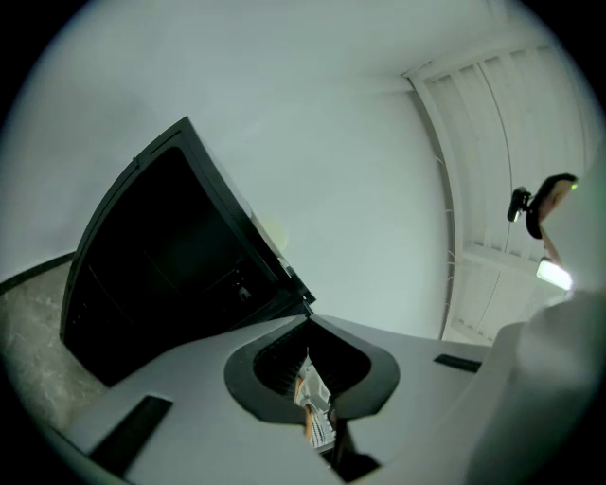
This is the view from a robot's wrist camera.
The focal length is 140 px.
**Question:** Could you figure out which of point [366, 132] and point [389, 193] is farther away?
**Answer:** point [389, 193]

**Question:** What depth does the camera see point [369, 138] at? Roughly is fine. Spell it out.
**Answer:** seven hundred twenty-five millimetres

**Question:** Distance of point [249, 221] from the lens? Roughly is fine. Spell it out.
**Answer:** two hundred nine millimetres

